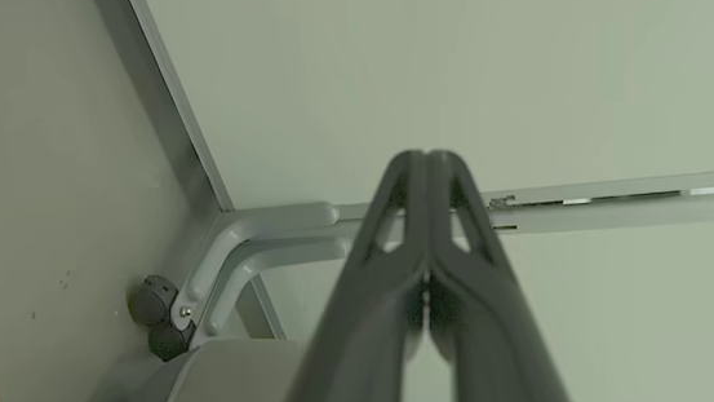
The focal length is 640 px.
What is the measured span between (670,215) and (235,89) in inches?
24.65

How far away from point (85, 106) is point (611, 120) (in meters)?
0.657

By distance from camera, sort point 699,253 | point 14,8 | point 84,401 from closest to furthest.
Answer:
point 14,8
point 84,401
point 699,253

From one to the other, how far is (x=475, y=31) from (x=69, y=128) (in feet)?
1.614

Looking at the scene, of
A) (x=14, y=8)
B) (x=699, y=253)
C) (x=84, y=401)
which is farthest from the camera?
(x=699, y=253)

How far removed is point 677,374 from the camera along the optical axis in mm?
1075

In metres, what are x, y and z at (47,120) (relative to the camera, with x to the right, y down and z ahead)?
(-0.345, -0.091, 0.727)

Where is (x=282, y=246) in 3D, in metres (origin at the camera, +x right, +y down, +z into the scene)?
(-0.111, 0.068, 0.993)

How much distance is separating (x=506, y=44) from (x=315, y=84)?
0.249 metres

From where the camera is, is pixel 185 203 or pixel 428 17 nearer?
pixel 428 17

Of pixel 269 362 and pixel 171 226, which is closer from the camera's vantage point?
pixel 269 362

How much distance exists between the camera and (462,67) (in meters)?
0.770

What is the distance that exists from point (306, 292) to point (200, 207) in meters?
0.221

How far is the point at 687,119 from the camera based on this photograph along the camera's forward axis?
0.767 metres

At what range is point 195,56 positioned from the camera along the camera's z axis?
2.674 ft

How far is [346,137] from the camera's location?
34.09 inches

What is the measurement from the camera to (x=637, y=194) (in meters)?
0.866

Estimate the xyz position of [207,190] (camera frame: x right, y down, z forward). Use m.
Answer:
(-0.242, -0.019, 1.062)

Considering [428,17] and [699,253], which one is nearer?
[428,17]

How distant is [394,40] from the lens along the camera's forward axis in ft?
2.495

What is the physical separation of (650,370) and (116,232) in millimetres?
882

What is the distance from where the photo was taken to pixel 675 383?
3.586 feet

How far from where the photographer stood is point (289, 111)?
0.851m
